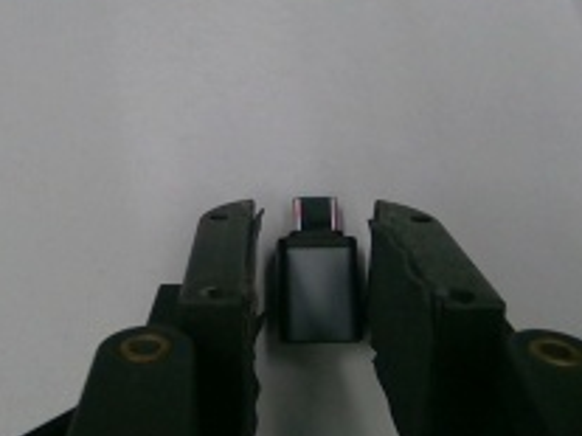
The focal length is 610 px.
Prompt: Compare the depth of the surface at (366, 15) and the surface at (279, 330). Which is farther? Return JSON.
Response: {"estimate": "surface at (366, 15)"}

Prompt: What's the depth of the surface at (319, 26) in this frame, in millimeters? Return JSON.
Response: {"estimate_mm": 130}

Prompt: Find which of the surface at (386, 372) and the small dark block at (321, 288) lies farther from the camera. Return JSON.
Response: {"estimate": "small dark block at (321, 288)"}

Prompt: Work out how far the surface at (29, 274) is from the camera's viewpoint. [millimeters] Return JSON.
Response: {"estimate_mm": 113}

Prompt: distance camera the surface at (386, 21)
[millimeters] Return JSON.
Response: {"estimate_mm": 131}

